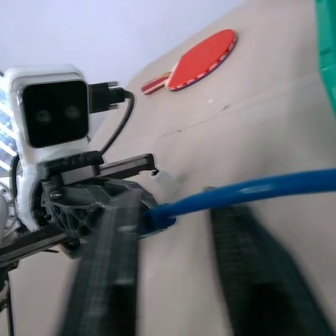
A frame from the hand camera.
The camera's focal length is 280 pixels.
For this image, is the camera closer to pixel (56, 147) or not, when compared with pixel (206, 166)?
yes

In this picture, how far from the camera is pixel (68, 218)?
14.3 cm

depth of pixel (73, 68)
17.2 cm

